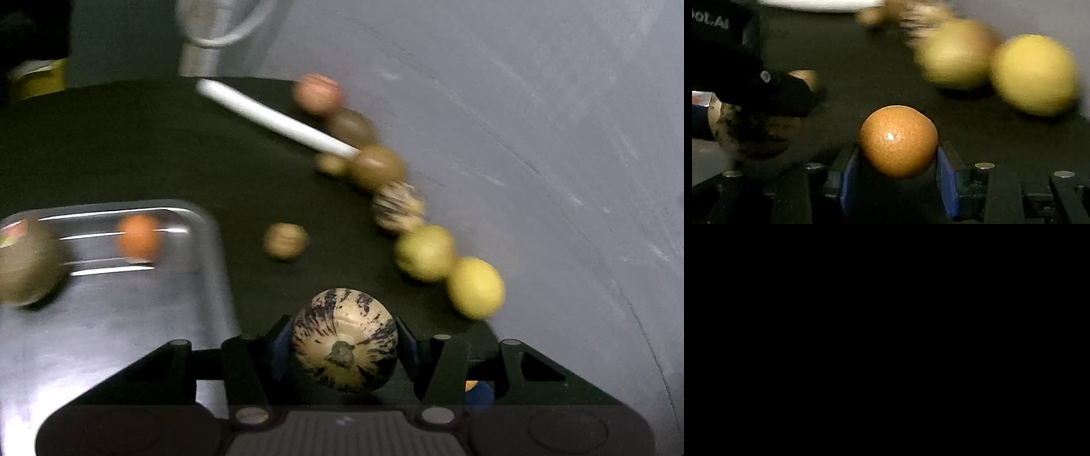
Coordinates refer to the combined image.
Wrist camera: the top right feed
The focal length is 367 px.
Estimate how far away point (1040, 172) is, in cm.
20.8
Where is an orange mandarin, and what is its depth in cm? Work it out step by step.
Position in the image: (898, 140)
Endpoints: (881, 172), (915, 109)
Size in pixels = sqrt((915 - 881)^2 + (172 - 109)^2) = 72 px
Actual size: about 2.9 cm
Distance from the camera = focal length * actual size / size in pixels = 367 * 2.9 / 72 = 14.8 cm
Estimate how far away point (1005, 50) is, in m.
0.244
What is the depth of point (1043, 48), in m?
0.224
